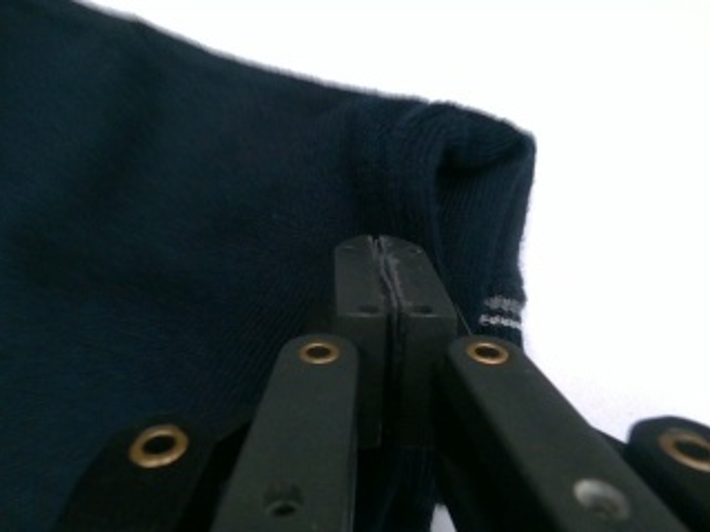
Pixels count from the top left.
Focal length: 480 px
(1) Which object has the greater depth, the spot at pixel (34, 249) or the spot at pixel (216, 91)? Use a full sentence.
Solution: As for the spot at pixel (34, 249) and the spot at pixel (216, 91), the farther away is the spot at pixel (216, 91).
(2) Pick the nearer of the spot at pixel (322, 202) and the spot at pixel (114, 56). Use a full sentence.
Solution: In this photo, of the spot at pixel (322, 202) and the spot at pixel (114, 56), the one closer to the camera is the spot at pixel (322, 202).
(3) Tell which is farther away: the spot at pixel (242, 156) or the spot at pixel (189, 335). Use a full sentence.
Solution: Depth comparison of the spot at pixel (242, 156) and the spot at pixel (189, 335): the farther is the spot at pixel (242, 156).
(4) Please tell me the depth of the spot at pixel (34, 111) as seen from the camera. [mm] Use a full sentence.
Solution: The depth of the spot at pixel (34, 111) is 164 mm.
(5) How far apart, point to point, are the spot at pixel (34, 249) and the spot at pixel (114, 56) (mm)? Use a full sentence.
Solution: The spot at pixel (34, 249) and the spot at pixel (114, 56) sit about 84 mm from each other.
